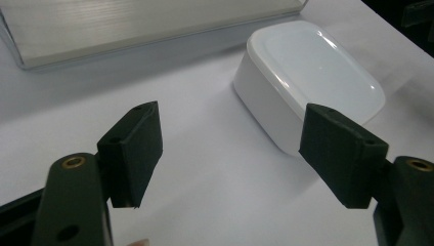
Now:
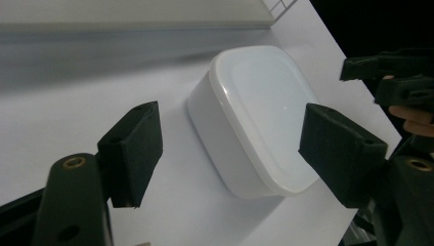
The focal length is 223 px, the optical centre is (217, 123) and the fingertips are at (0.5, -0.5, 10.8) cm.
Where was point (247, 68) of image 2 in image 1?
[280, 40]
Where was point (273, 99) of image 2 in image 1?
[309, 62]
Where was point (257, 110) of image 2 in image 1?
[295, 71]
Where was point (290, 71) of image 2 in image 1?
[322, 38]
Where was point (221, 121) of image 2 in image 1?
[264, 87]
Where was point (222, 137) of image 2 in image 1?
[267, 103]
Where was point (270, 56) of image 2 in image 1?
[301, 28]
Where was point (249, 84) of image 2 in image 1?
[284, 52]
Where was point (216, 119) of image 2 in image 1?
[260, 87]
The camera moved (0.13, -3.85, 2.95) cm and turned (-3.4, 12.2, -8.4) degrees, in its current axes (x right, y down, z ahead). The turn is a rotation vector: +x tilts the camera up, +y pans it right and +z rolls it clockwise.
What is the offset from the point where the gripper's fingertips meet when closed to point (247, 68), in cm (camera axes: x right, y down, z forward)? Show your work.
Match in image 1: (280, 40)
Lens distortion: small
Corrected for the turn = (280, 40) rotated by (3.4, -12.2, 8.4) degrees = (244, 35)
Disparity in y = 35 - 68 = -33 px
Pixels from centre = 35 - 123 = -88 px
Depth = (focal length * move down - pixels from centre * move ahead) / disparity = (223 * (-3.85) - (-88) * 2.95) / (-33) = (-858.55 - (-259.6)) / (-33) = -598.95 / (-33) = 18.2 cm
Right of the camera = (x - centre x) * depth / focal length = (247 - 217) * 18.2 / 223 = 2.4 cm
Down from the camera = (y - centre y) * depth / focal length = (68 - 123) * 18.2 / 223 = -4.5 cm
From the fingertips = (right, down, depth) - fingertips = (2.4, -4.5, 18.2) - (0.5, -0.5, 10.8) = (1.9, -4.0, 7.4) cm
Is that point where the fingertips would close? no
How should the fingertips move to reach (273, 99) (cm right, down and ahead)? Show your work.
Match in image 1: (309, 62)
Lens distortion: small
Corrected for the turn = (309, 62) rotated by (3.4, -12.2, 8.4) degrees = (267, 62)
Disparity in y = 62 - 99 = -37 px
Pixels from centre = 62 - 123 = -61 px
Depth = (focal length * move down - pixels from centre * move ahead) / disparity = (223 * (-3.85) - (-61) * 2.95) / (-37) = (-858.55 - (-179.95)) / (-37) = -678.6 / (-37) = 18.3 cm
Right of the camera = (x - centre x) * depth / focal length = (273 - 217) * 18.3 / 223 = 4.6 cm
Down from the camera = (y - centre y) * depth / focal length = (99 - 123) * 18.3 / 223 = -2.0 cm
From the fingertips = (right, down, depth) - fingertips = (4.6, -2.0, 18.3) - (0.5, -0.5, 10.8) = (4.1, -1.5, 7.5) cm
Is that point where the fingertips would close? no
